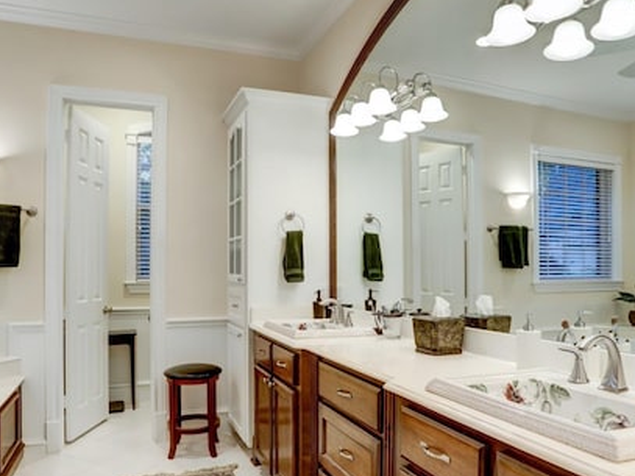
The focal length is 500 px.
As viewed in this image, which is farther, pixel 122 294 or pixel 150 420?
pixel 122 294

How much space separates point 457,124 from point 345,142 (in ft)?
3.63

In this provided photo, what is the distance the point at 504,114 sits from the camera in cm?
194

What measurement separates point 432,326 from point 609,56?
1.11 m

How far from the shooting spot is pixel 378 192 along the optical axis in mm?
2818

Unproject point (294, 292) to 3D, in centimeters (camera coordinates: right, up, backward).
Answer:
(-15, -36, -323)

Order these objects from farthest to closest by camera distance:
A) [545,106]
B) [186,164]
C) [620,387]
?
1. [186,164]
2. [545,106]
3. [620,387]

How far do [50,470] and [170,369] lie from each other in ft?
2.99

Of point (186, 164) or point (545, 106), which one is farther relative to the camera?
point (186, 164)

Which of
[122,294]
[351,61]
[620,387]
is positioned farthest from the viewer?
[122,294]

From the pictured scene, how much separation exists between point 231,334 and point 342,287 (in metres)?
0.94

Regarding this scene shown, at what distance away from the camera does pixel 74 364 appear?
349 centimetres

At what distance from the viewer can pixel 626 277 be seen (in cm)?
152

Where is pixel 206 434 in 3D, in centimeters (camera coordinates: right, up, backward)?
(-80, -142, -354)

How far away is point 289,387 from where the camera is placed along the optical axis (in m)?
2.35

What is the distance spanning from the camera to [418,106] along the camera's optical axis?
7.77 ft

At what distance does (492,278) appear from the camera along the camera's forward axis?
6.54 feet

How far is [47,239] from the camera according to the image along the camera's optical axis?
3.32 m

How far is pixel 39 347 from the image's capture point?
328cm

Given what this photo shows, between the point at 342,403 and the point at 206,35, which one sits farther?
the point at 206,35

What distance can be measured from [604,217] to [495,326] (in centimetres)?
60

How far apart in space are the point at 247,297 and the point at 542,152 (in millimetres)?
1957

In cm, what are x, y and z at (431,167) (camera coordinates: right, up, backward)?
(52, 32, -232)
